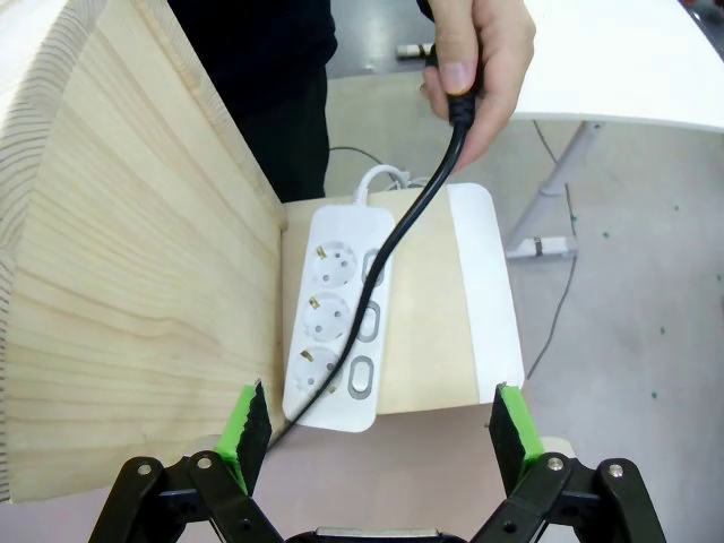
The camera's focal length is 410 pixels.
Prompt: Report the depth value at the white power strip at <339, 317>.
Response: 30.9 cm.

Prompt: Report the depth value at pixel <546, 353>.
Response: 124.6 cm.

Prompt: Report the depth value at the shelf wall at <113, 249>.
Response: 12.7 cm.

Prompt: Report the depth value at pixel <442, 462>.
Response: 35.2 cm.

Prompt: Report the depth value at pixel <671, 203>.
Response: 136.3 cm.

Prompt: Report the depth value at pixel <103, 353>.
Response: 11.6 cm.

